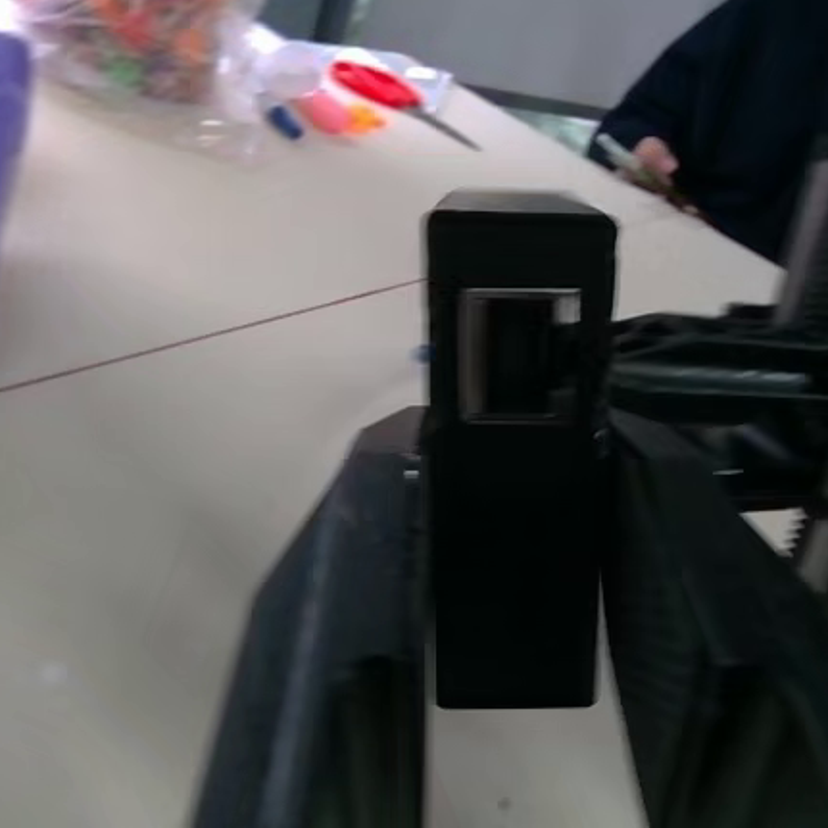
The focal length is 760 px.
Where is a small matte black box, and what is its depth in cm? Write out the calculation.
Pixel: (517, 446)
Edge pixels: (423, 449), (594, 451)
Size in the image = sqrt((594 - 423)**2 + (451 - 449)**2) = 171 px
True size ~ 1.9 cm
Depth = focal length * true size / size in the image = 760 * 1.9 / 171 = 8.4 cm
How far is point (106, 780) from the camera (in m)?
0.160
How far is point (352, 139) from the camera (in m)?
0.563
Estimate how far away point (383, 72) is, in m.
0.740
